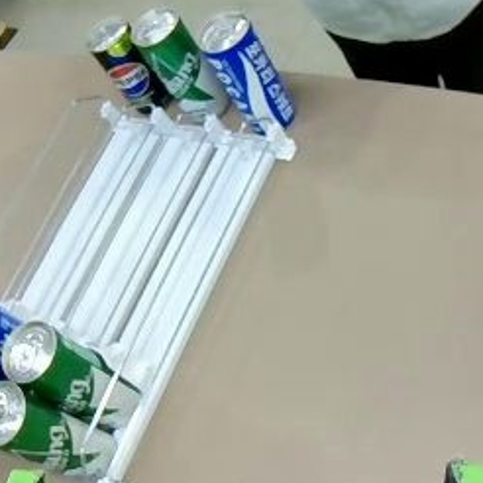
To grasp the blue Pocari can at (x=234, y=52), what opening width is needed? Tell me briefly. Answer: Just about 4.6 cm.
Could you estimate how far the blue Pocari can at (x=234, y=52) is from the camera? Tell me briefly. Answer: Maybe 62.8 cm.
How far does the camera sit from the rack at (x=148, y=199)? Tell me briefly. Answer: About 73.6 cm.
